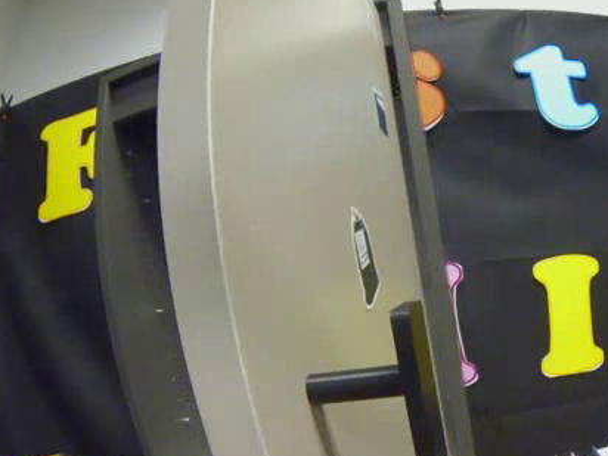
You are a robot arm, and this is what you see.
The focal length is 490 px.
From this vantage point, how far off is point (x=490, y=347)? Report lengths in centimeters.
89.9 cm
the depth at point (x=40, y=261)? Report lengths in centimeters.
101.3 cm
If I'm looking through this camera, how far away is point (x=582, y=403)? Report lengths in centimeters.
83.0 cm
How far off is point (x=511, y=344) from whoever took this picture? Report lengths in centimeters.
88.9 cm
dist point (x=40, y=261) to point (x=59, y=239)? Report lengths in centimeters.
7.6 cm
